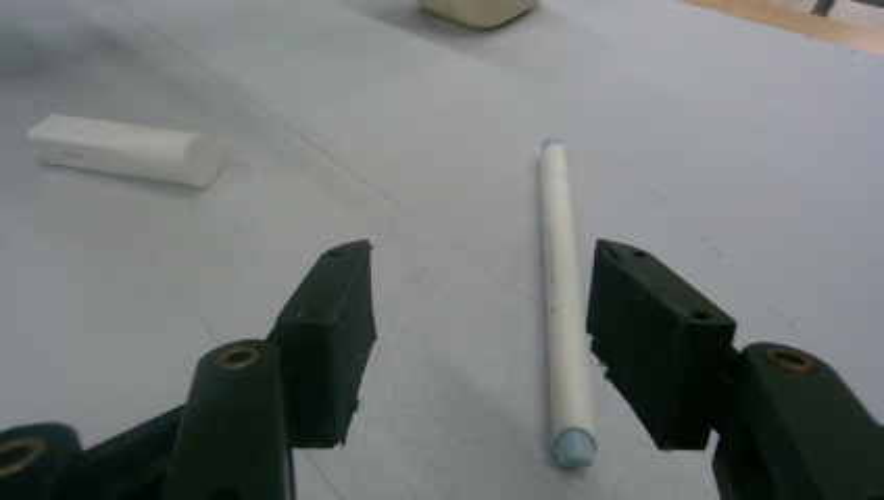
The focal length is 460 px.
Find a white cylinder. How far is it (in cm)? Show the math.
Position in the image: (103, 146)
Edge pixels: (121, 174), (128, 125)
Size in pixels = √((128 − 121)² + (174 − 125)²) = 49 px
Real size ≈ 2.3 cm
Depth = focal length × real size / size in pixels = 460 × 2.3 / 49 = 21.6 cm
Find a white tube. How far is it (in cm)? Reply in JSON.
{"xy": [572, 417], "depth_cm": 13.1}
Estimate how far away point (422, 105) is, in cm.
25.7
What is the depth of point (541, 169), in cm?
21.2
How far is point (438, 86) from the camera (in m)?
0.270
